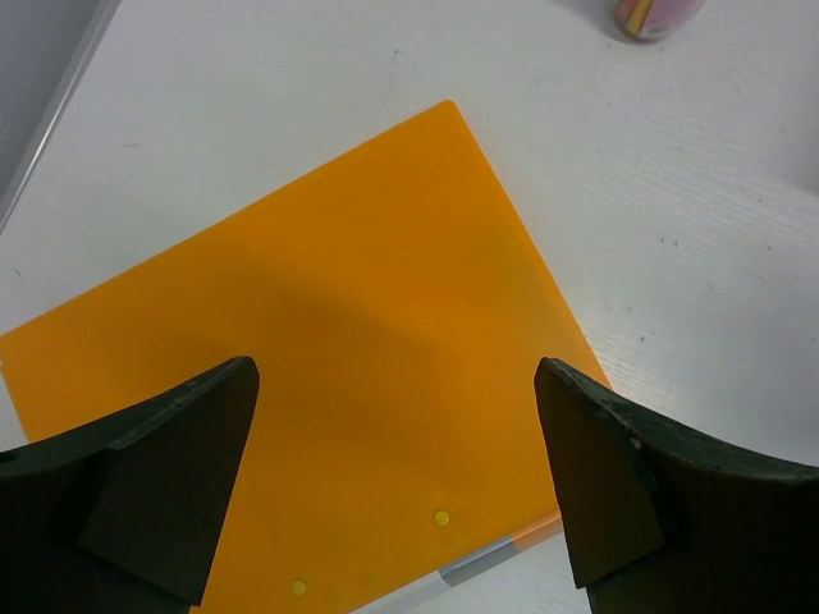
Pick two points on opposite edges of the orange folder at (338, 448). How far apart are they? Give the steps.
True size ≈ 22.8 cm
Edge pixels: (219, 224), (410, 581)
Apparent size = sqrt((410 - 219)^2 + (581 - 224)^2) = 405 px
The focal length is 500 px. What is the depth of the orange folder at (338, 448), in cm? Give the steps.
Depth = focal length * true size / apparent size = 500 * 22.8 / 405 = 28.1 cm
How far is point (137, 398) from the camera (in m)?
0.289
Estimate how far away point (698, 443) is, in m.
0.083
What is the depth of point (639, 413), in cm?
9.8
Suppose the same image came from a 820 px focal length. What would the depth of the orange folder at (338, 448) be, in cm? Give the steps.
Depth = focal length * true size / apparent size = 820 * 22.8 / 405 = 46.2 cm
